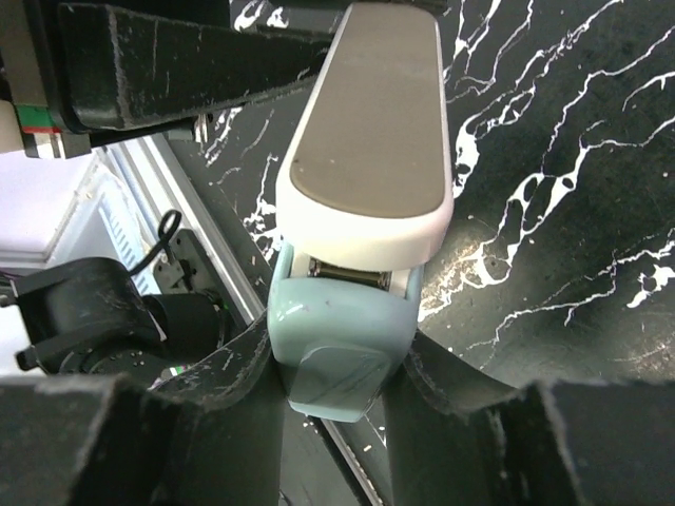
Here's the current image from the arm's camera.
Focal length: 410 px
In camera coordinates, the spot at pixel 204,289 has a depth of 386 mm.
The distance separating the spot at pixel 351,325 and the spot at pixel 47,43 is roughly 76 mm.
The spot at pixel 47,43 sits 74 mm from the camera.
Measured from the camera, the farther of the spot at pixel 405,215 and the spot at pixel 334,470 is the spot at pixel 334,470.
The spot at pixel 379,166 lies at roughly 74 mm from the camera.
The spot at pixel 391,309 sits 81 mm from the camera.
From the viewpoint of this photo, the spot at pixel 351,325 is 79 mm away.
